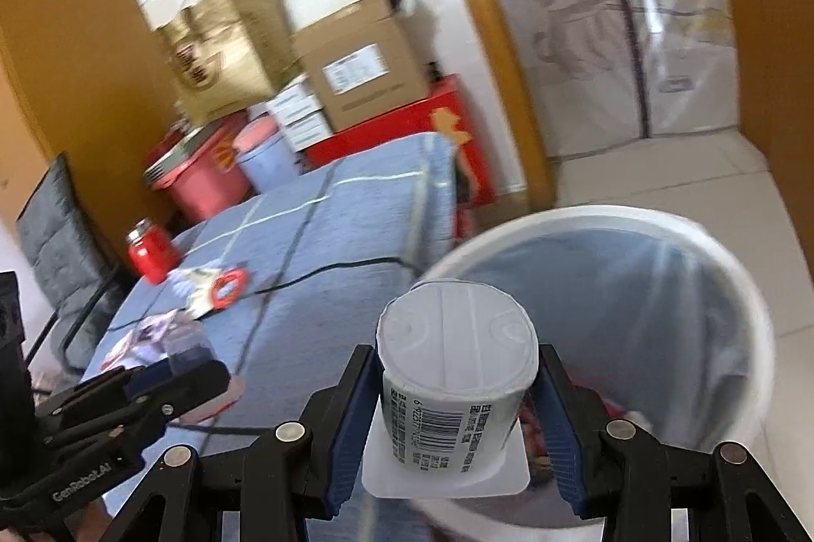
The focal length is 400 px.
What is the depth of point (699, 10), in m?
0.900
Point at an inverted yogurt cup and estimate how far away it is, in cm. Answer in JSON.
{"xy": [454, 372], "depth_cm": 9.9}
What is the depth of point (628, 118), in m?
1.227
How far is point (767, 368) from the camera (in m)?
0.143
